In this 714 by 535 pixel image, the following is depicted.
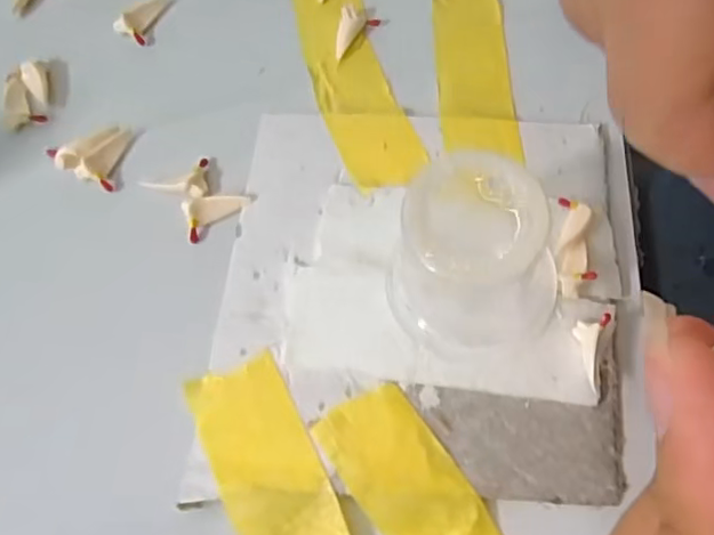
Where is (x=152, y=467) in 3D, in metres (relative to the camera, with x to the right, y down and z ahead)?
(-0.042, 0.042, 0.157)

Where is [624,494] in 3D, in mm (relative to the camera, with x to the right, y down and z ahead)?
(56, 48, 138)

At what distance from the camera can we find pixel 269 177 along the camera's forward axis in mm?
177

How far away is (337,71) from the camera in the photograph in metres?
0.188

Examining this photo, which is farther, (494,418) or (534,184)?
(494,418)

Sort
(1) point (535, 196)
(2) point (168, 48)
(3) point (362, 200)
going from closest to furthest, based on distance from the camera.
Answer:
1. (1) point (535, 196)
2. (3) point (362, 200)
3. (2) point (168, 48)

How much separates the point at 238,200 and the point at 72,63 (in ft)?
0.232

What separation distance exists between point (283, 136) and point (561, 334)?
8.8 centimetres

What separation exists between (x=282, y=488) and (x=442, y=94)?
0.104 m

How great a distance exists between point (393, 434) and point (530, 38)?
0.114 metres

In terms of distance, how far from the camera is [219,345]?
0.535ft

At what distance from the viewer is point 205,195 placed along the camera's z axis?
0.582 ft

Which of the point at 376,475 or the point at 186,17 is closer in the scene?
the point at 376,475

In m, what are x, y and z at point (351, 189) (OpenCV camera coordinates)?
(-0.001, -0.019, 0.169)

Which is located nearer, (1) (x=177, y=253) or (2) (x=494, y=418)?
(2) (x=494, y=418)

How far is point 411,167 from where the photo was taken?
0.169 meters

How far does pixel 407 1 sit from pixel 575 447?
0.432 feet

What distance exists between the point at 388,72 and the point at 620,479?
0.119 m

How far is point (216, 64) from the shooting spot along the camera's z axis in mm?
196

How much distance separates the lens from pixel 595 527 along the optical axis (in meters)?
0.137

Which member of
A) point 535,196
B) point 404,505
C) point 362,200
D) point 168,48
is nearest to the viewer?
point 535,196

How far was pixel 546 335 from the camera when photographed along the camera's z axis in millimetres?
148

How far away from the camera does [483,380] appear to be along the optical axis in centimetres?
14.7
